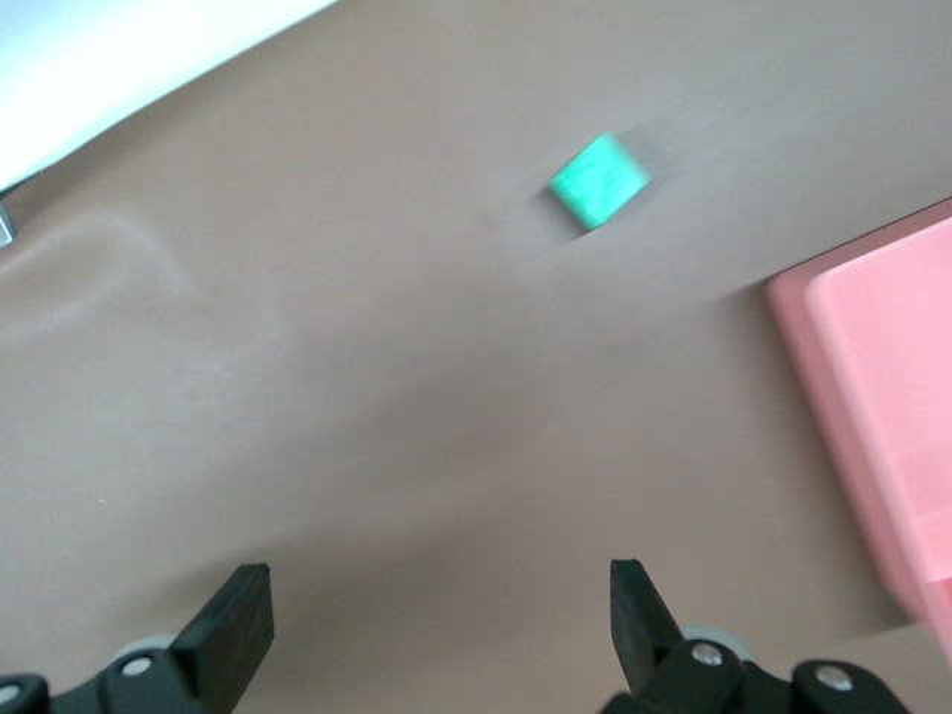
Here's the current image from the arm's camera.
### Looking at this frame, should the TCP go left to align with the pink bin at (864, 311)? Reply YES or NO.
NO

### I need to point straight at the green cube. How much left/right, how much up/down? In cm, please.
right by 10.3 centimetres, up by 16.1 centimetres

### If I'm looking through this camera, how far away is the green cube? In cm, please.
approx. 41.6 centimetres

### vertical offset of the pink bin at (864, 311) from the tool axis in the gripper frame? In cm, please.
up by 6.3 centimetres

